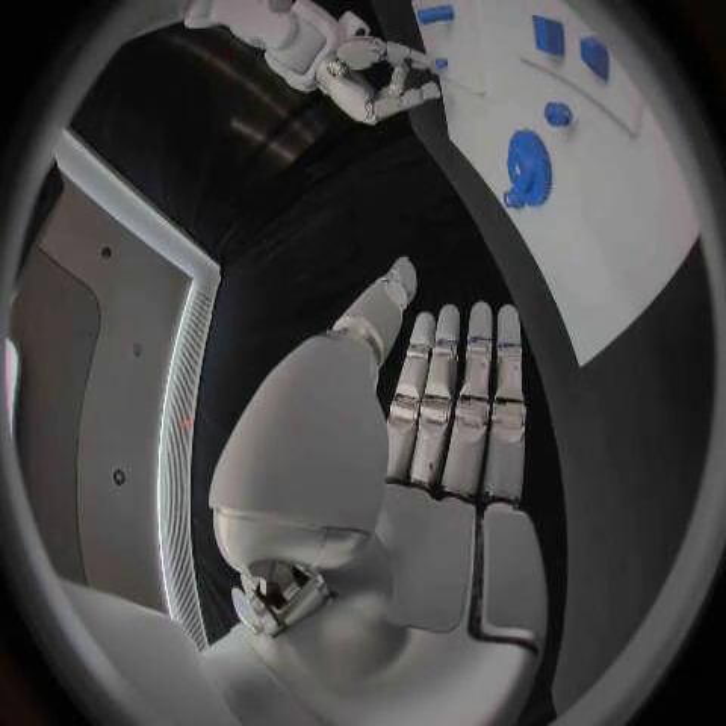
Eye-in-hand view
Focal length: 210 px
Looking through the camera, point x=276, y=217 is about 136 cm away.
Point x=330, y=147 is at a depth of 101 cm.
The estimated depth of point x=300, y=177 from the camera is 115 cm.
